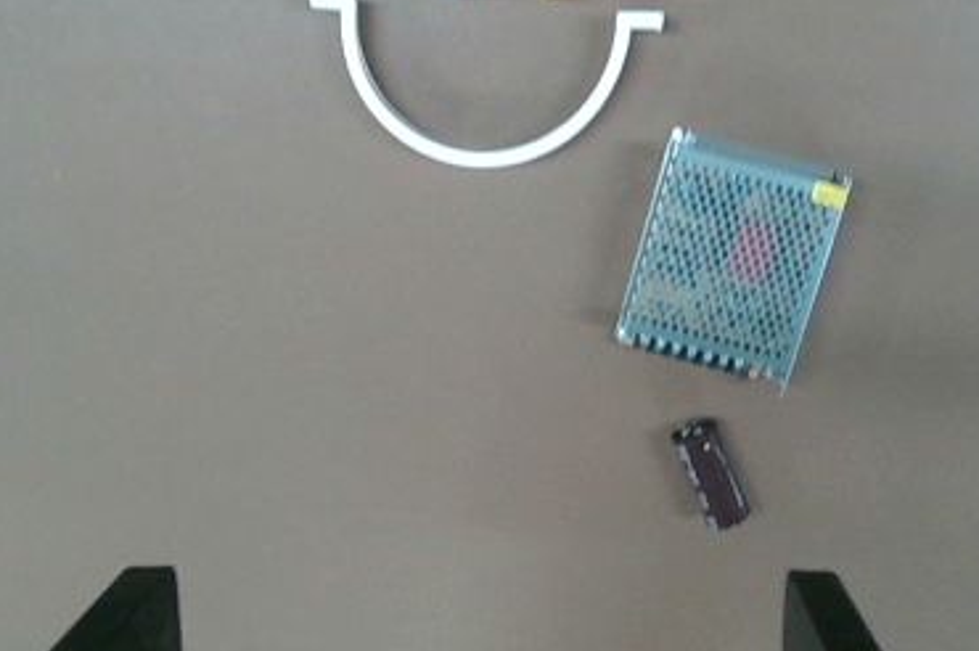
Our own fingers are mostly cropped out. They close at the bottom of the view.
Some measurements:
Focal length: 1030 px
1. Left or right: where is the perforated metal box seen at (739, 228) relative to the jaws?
Right.
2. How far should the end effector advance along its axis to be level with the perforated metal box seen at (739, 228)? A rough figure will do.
42 cm.
